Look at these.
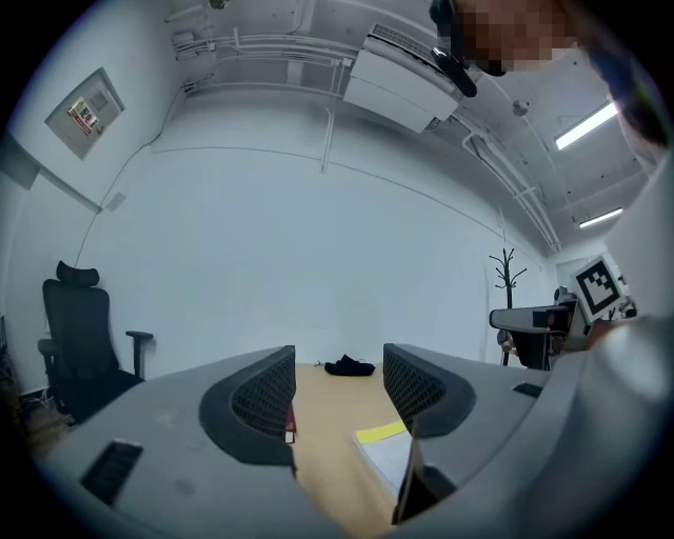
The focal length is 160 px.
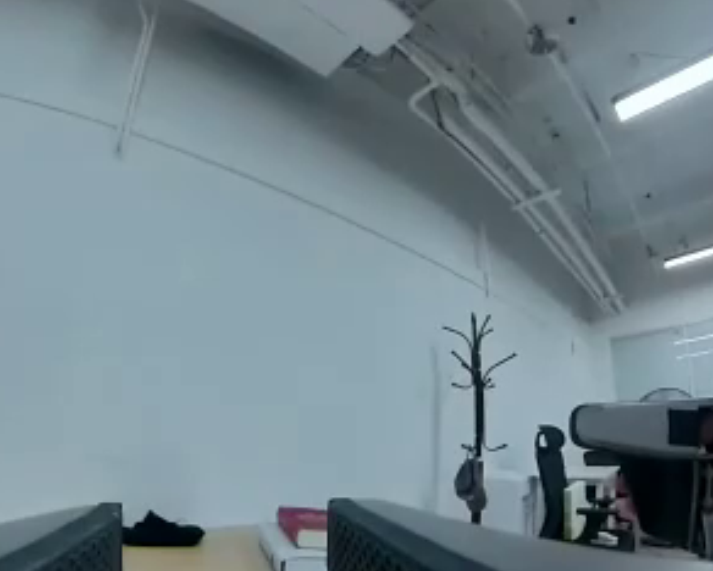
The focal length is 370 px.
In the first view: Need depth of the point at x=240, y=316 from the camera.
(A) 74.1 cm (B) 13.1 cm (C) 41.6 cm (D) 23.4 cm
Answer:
(A)
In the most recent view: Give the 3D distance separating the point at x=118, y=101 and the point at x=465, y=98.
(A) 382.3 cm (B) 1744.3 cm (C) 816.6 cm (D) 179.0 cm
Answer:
(D)
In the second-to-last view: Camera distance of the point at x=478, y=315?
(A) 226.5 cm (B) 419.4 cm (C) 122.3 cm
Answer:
(C)
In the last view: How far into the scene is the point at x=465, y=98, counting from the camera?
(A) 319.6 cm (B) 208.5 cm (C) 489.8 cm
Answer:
(B)
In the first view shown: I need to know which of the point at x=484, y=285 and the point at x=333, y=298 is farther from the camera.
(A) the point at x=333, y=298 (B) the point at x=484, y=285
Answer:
(B)
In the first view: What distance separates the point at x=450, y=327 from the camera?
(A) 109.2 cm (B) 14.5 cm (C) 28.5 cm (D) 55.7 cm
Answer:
(A)
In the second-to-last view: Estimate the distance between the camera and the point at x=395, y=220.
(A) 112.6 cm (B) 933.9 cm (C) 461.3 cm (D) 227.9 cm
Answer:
(A)
